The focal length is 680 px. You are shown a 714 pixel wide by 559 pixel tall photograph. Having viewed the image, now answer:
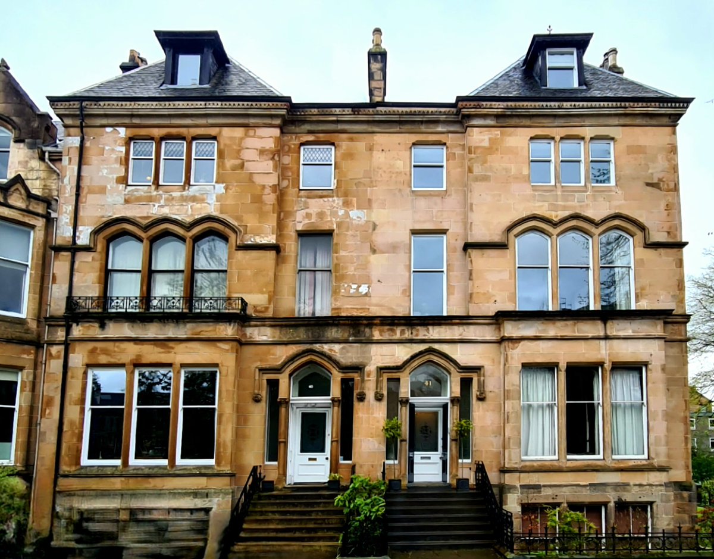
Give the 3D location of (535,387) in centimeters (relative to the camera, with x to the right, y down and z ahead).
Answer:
(500, 301, 1912)

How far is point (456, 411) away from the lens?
63.2 ft

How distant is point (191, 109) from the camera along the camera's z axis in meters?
20.6

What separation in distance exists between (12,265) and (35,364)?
2.91 meters

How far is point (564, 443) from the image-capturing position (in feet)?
60.4

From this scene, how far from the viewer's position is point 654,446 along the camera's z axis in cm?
1834

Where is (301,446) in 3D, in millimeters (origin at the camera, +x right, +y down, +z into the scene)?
(-1596, 4850, 19828)

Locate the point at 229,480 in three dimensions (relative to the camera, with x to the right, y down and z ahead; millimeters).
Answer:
(-3403, 5372, 18312)

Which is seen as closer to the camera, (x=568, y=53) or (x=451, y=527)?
(x=451, y=527)

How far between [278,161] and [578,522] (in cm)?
1310

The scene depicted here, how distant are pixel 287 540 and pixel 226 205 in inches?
376

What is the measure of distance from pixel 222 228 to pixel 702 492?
59.6 feet

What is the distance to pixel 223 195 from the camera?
20.4m

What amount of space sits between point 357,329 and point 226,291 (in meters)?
3.99

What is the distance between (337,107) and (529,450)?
1158cm

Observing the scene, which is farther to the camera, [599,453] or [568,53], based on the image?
[568,53]

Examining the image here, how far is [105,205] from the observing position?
20.4 metres

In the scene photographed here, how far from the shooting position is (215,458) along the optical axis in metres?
18.4

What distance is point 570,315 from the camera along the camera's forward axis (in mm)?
18812

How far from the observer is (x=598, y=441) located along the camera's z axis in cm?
1862
